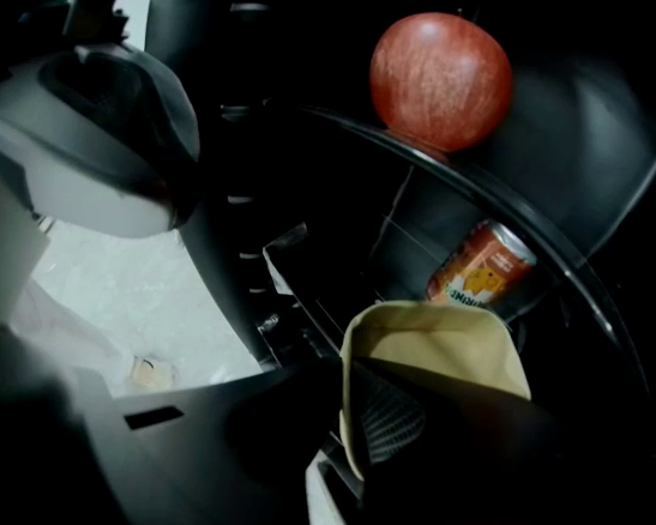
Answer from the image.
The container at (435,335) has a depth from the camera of 0.137m.
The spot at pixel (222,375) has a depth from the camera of 0.456m.
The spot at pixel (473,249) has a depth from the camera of 0.128m.
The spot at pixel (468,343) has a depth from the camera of 0.136m.
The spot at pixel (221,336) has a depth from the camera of 0.531m.
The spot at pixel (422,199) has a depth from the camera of 0.248m.
